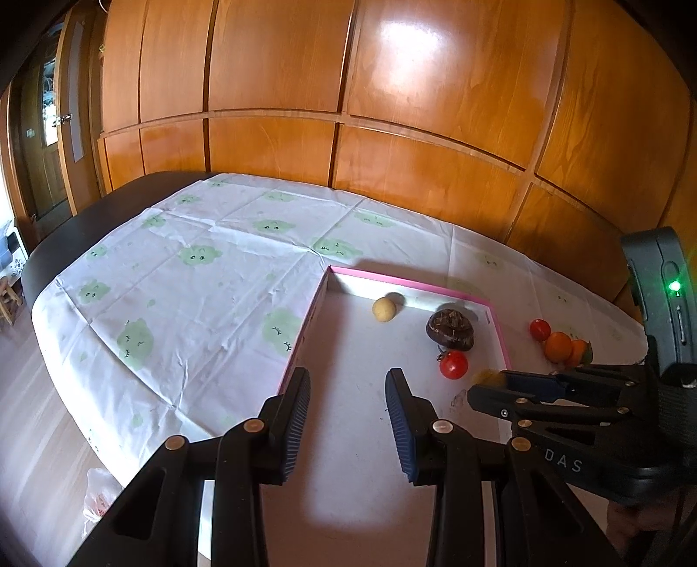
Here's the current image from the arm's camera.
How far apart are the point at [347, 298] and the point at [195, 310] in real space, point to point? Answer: 16.3 cm.
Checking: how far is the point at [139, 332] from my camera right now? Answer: 21.4 cm.
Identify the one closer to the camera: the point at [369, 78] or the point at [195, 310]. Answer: The point at [195, 310].
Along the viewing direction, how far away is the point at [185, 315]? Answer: 24.0 cm.
